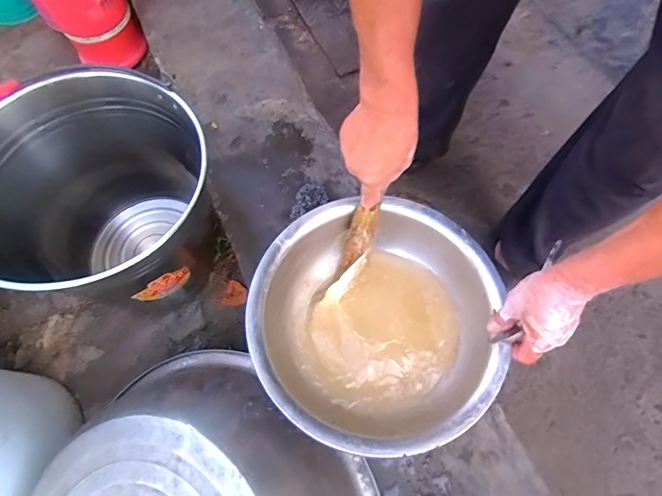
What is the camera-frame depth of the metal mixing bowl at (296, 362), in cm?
54.8
